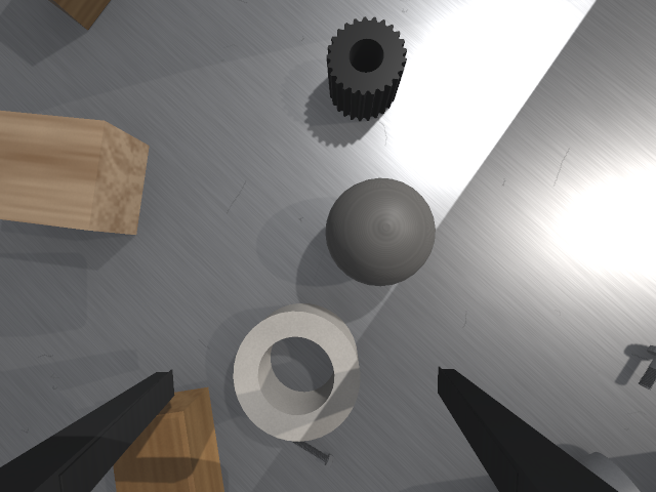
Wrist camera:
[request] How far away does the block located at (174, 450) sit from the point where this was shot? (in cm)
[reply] 10.9
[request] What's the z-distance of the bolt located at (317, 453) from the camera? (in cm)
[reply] 12.5
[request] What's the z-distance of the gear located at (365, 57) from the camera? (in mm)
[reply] 122
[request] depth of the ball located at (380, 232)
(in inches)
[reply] 3.4
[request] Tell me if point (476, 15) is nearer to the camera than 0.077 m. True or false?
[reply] false
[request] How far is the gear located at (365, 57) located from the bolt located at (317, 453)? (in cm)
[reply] 18.3
